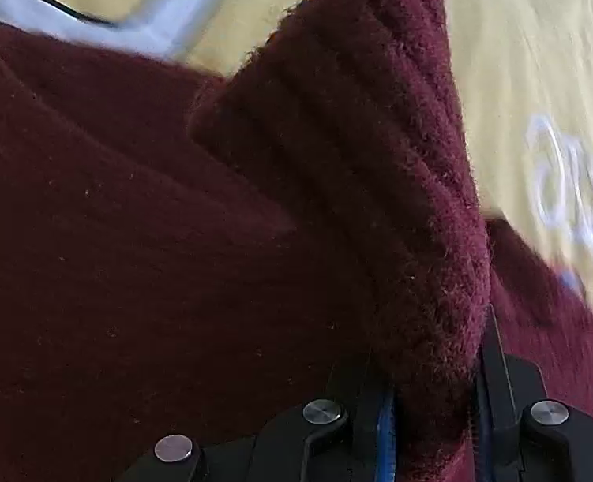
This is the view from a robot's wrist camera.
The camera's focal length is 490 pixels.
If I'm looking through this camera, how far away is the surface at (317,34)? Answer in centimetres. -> The surface at (317,34) sits about 8.2 cm away.
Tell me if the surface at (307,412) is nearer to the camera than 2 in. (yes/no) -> No
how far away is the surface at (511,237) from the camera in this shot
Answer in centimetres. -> About 30.6 cm from the camera.
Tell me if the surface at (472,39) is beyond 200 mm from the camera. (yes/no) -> Yes
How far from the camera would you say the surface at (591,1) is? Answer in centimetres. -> The surface at (591,1) sits about 59.9 cm away.
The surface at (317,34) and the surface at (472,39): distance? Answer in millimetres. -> ~368 mm
